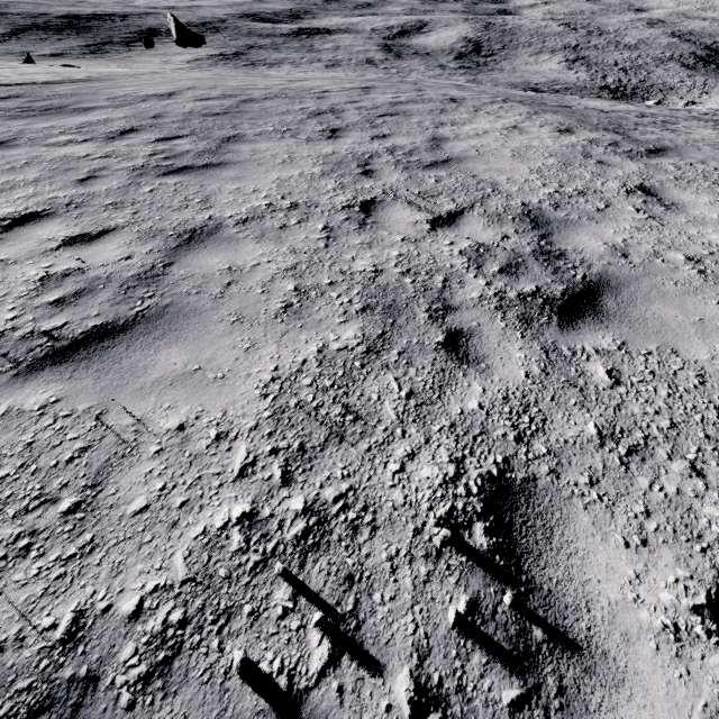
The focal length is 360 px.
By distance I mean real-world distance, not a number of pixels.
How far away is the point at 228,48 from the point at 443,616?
276 ft

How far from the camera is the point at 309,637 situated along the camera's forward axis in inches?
58.8

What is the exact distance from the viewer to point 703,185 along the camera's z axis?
5.36 meters

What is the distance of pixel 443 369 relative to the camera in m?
2.63

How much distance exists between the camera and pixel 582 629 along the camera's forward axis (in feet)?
4.99

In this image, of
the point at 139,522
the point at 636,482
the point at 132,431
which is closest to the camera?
the point at 139,522

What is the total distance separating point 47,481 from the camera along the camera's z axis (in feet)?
6.42

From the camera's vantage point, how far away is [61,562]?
5.50ft

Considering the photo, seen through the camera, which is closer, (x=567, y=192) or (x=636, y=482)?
(x=636, y=482)

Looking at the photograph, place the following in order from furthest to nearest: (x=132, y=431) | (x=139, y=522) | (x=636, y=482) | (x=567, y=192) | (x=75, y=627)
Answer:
(x=567, y=192) → (x=132, y=431) → (x=636, y=482) → (x=139, y=522) → (x=75, y=627)

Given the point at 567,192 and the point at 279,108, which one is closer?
the point at 567,192

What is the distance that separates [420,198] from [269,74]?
55.6 ft

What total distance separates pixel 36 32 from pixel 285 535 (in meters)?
96.4

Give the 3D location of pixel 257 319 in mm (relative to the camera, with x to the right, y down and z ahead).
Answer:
(-847, -332, 2996)

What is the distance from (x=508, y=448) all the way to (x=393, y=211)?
11.6 feet

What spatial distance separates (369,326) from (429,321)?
0.52 meters

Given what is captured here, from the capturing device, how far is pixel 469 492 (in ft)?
6.40

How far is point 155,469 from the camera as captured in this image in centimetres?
202

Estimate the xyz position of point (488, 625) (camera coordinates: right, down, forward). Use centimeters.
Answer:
(55, 113, 153)

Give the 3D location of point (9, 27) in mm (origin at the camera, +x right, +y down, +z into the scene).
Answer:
(-58558, -55551, 60156)

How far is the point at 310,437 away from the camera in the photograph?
219cm

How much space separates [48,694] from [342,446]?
60.0 inches

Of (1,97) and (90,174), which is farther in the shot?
(1,97)
